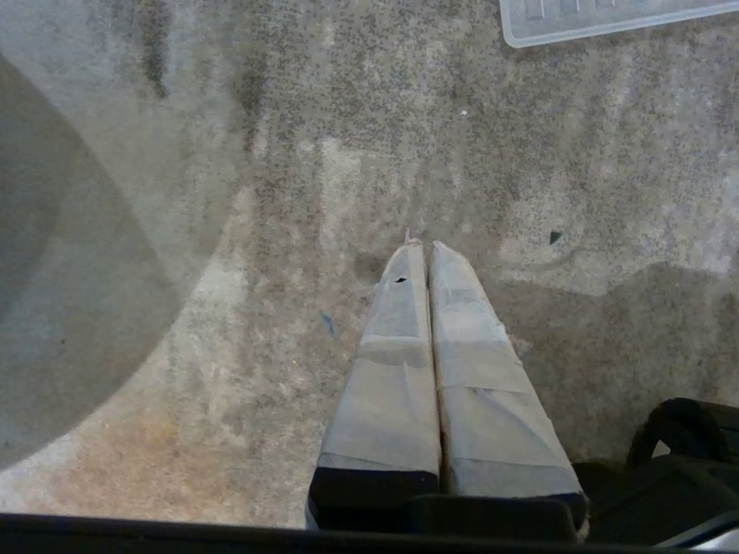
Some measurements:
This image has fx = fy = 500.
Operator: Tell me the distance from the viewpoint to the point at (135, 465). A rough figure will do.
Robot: 0.57m.
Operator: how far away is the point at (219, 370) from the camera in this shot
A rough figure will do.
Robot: 0.54m.
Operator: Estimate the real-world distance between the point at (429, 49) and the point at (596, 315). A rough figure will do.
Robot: 0.32m.
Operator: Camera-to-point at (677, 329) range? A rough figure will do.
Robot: 0.52m.
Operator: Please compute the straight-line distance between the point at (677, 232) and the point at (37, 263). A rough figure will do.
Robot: 0.67m.
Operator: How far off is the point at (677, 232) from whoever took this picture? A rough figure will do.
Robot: 0.51m.
